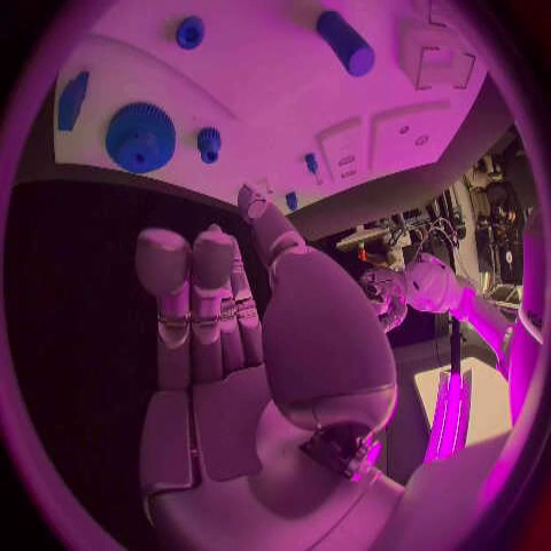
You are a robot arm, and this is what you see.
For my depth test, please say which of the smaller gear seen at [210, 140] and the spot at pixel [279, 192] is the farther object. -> The spot at pixel [279, 192].
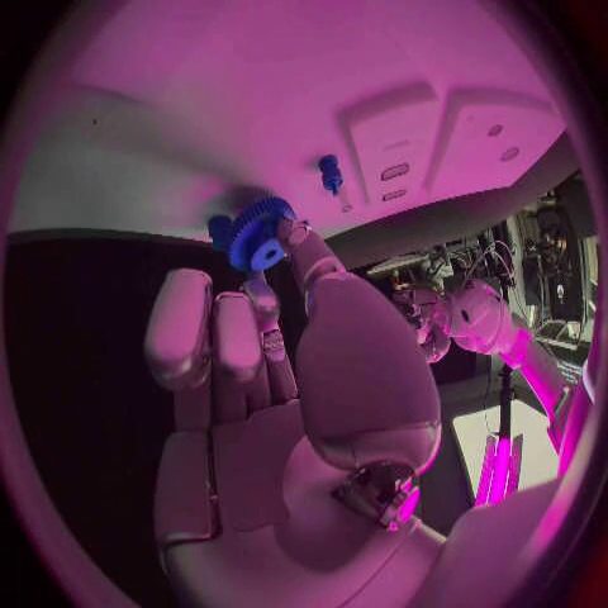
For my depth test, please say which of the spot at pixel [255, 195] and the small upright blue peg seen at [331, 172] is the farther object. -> The spot at pixel [255, 195].
